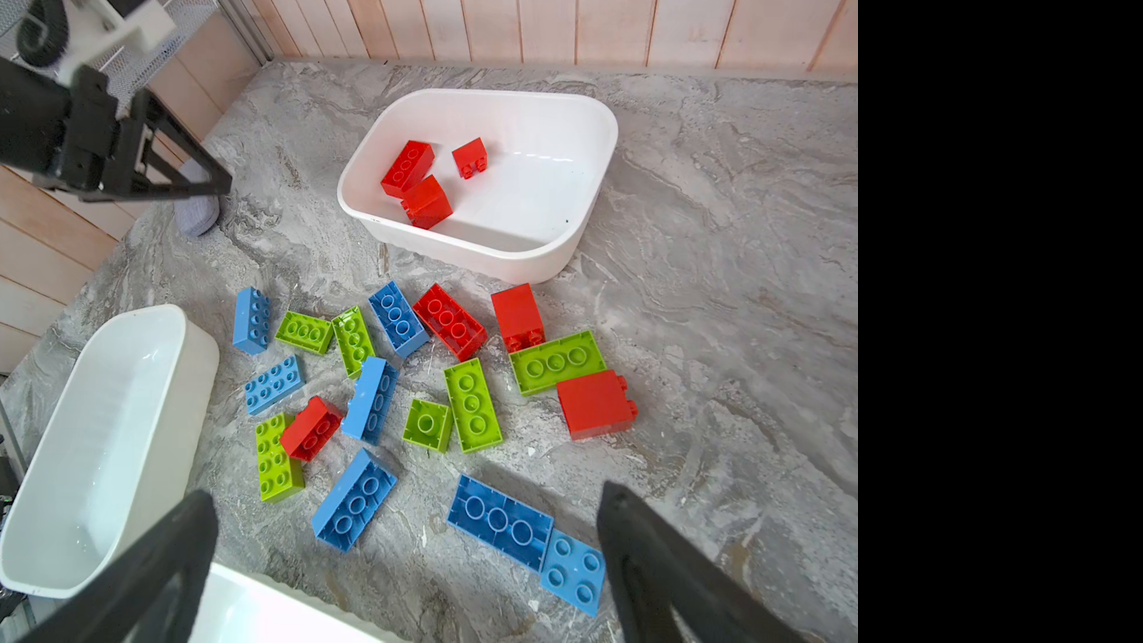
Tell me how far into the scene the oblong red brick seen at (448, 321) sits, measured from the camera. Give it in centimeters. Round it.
Approx. 35 cm.
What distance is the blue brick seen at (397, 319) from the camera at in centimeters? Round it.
Approx. 36 cm.
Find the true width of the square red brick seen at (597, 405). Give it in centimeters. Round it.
Approx. 4 cm.
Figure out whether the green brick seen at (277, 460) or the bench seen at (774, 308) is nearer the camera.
The bench.
